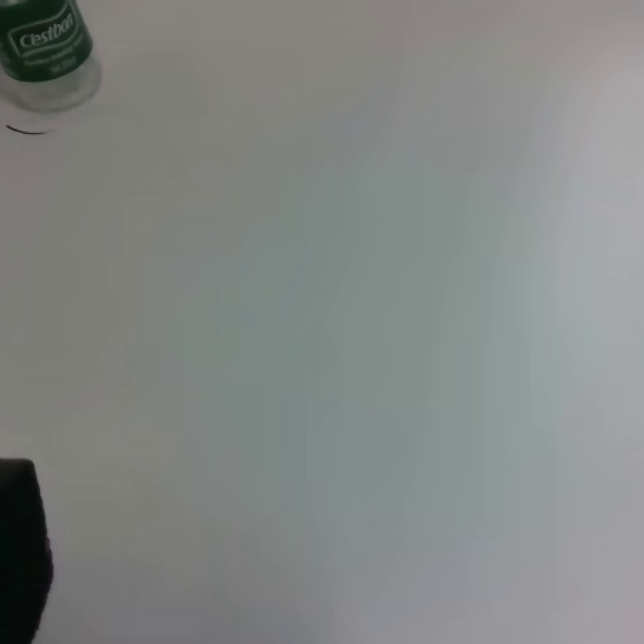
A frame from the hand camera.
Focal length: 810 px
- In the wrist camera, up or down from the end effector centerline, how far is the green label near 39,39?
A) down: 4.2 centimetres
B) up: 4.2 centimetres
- B)
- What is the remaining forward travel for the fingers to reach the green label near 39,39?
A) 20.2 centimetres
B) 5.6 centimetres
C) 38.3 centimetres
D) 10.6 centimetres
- C)
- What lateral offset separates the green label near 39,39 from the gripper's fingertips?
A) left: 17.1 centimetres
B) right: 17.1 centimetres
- A)
